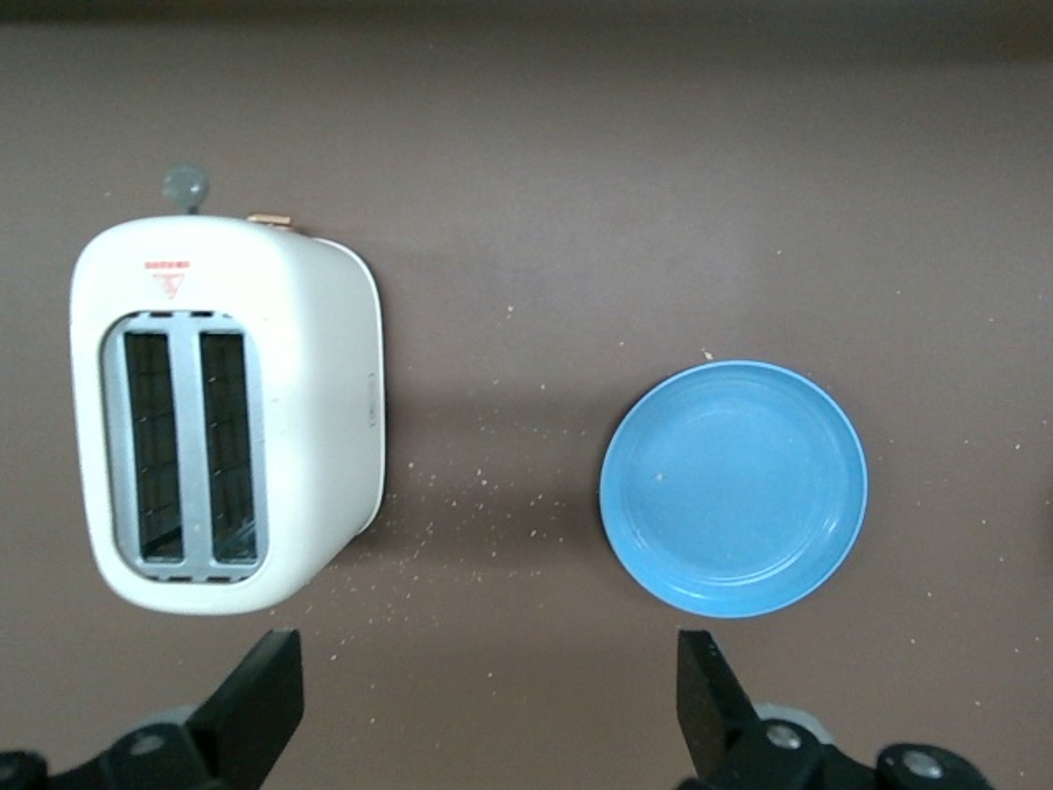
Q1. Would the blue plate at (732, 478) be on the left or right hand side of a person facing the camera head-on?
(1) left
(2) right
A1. 1

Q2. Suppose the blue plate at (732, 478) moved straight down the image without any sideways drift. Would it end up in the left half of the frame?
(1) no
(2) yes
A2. 1

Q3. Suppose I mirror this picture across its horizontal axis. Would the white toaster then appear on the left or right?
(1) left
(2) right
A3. 1

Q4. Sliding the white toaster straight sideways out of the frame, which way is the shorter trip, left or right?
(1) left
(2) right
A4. 1

